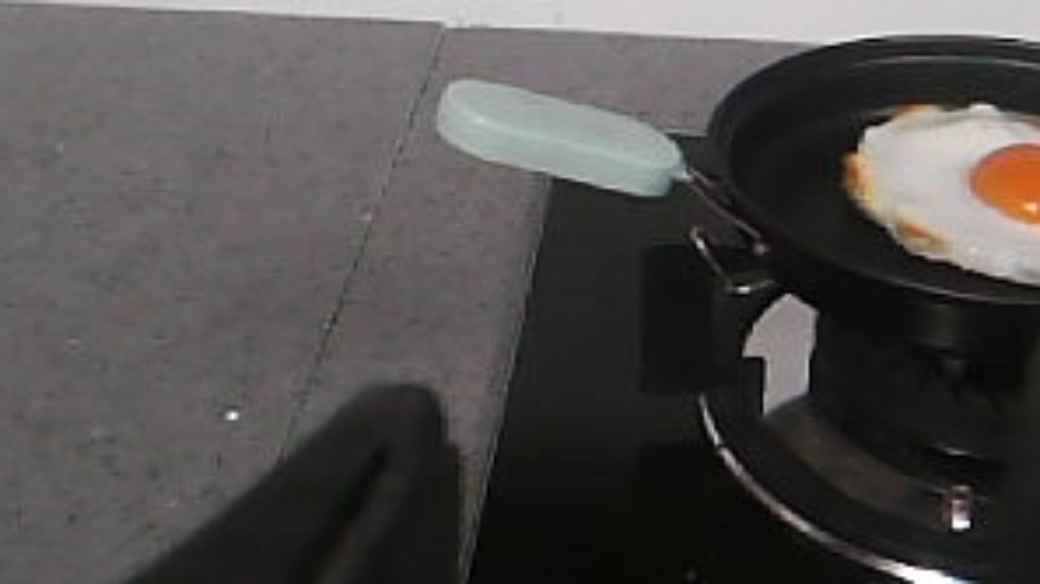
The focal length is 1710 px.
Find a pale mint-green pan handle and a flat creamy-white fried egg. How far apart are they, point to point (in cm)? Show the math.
Pale mint-green pan handle: at (558, 138), depth ≈ 42.9 cm
Flat creamy-white fried egg: at (1010, 201), depth ≈ 48.2 cm
Gap in the image plane ≈ 12.2 cm
Depth gap = 48.2 - 42.9 = 5.3 cm
Total distance = sqrt(gap in the image plane^2 + depth gap^2) = sqrt(12.2^2 + 5.3^2) = 13.3 cm
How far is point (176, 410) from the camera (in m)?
0.51
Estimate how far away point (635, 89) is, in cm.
71.2
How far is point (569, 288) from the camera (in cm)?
57.0
